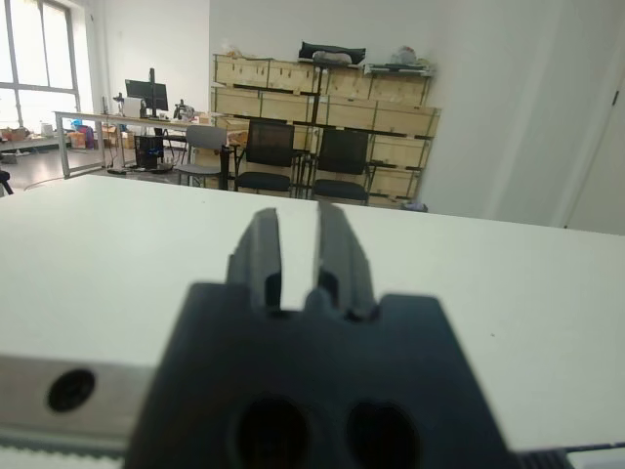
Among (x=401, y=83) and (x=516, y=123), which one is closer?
(x=516, y=123)

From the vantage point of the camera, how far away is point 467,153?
234.3 cm

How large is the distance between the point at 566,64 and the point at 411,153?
45.02 inches

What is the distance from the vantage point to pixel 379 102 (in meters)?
2.531

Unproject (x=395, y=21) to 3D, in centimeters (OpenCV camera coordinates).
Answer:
(92.1, -197.8, 264.5)

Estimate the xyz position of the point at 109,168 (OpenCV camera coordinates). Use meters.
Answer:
(-2.016, -0.734, 3.129)

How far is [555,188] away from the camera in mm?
1984

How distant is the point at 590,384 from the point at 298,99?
2792mm

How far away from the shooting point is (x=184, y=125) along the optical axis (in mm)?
2442

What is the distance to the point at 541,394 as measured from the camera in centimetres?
20.4

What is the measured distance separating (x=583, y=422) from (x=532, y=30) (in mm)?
2733

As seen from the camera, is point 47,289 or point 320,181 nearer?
point 47,289

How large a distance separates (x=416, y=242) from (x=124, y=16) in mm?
4248

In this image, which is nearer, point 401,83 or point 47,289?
point 47,289

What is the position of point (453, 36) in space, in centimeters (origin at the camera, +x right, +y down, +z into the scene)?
(136.6, -172.2, 246.3)

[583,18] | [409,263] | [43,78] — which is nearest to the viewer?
[409,263]

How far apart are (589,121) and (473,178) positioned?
0.755m

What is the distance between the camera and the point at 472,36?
7.554 ft

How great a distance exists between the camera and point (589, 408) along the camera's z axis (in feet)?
0.635

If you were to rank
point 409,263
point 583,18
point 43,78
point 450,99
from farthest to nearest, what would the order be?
point 43,78 > point 450,99 > point 583,18 > point 409,263

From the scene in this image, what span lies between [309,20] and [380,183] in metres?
1.650

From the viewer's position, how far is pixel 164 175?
3.085 metres

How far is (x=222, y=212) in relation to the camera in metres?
0.518
